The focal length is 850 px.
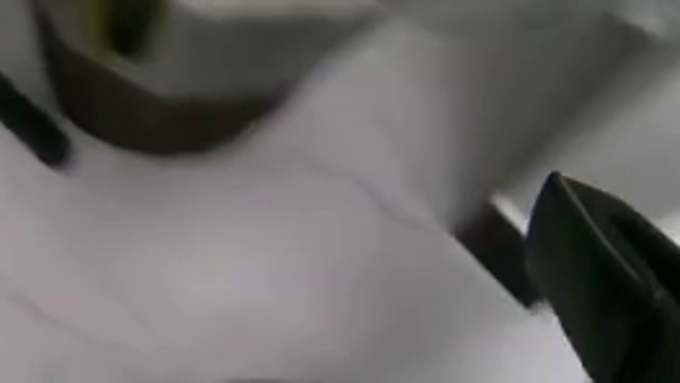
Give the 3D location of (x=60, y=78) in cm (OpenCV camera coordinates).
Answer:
(-33.6, -13.8, 97.4)

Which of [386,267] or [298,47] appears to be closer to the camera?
[298,47]

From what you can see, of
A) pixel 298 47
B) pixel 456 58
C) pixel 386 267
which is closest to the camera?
pixel 298 47

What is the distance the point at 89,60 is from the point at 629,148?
1.906 feet

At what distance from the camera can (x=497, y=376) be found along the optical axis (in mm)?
1118

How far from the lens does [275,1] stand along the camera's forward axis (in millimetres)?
784

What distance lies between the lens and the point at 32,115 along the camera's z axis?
97.7cm

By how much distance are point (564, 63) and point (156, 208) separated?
0.747 metres

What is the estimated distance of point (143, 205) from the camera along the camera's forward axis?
1.017 meters

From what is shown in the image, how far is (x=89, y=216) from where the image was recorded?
978 millimetres

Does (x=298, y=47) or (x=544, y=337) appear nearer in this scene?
(x=298, y=47)

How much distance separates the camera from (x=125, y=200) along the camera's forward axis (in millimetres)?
1008

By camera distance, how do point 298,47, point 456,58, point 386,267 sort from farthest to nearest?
point 456,58, point 386,267, point 298,47

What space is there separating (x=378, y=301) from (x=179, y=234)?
0.268 m

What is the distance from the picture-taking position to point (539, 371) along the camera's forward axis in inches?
45.13

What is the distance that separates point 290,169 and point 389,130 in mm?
174

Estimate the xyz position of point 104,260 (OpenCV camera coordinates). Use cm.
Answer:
(-27.8, 8.2, 96.0)

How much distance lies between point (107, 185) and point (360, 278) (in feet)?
1.129

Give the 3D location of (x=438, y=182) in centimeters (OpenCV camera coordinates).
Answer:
(12.9, -1.1, 122.7)

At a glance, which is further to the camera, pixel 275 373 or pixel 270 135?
pixel 270 135

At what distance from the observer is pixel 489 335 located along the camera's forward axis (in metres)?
1.142

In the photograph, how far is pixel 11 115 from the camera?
0.969 m

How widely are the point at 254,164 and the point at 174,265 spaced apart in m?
0.190
